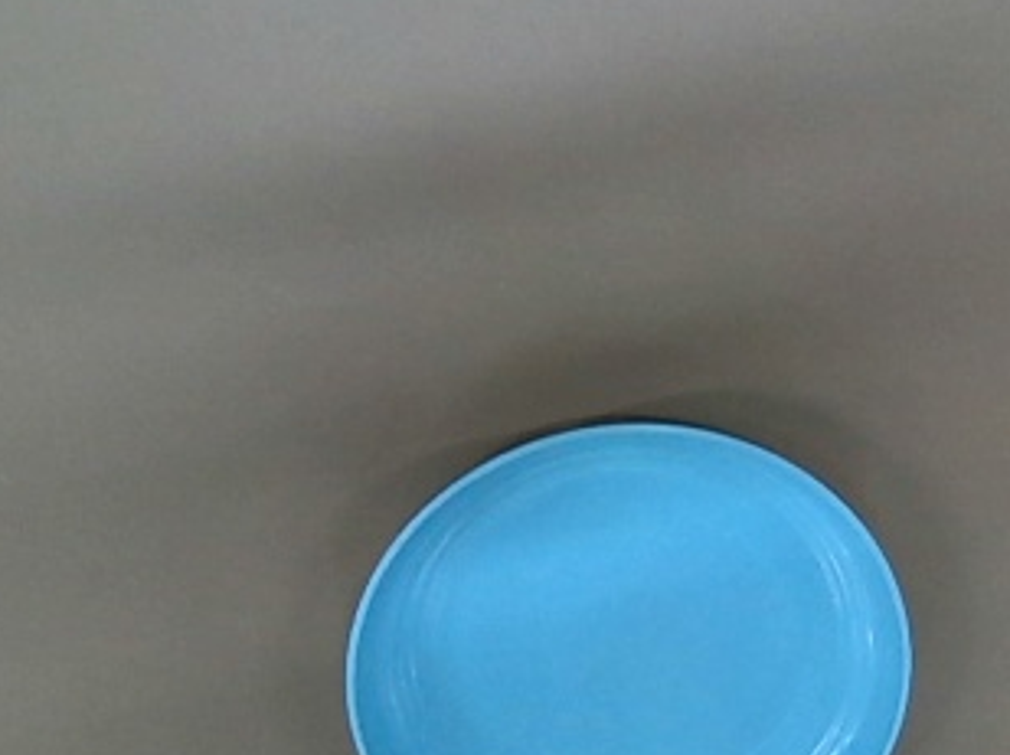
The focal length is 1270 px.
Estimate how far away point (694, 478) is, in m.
0.442
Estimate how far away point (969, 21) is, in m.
0.405
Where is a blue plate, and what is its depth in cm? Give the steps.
Location: (629, 648)
Edge pixels: (348, 670), (907, 670)
Span in pixels = 907 - 348 = 559 px
Actual span ≈ 19.6 cm
Distance = focal length × actual span / span in pixels = 1270 × 19.6 / 559 = 44.5 cm
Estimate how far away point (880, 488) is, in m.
0.453
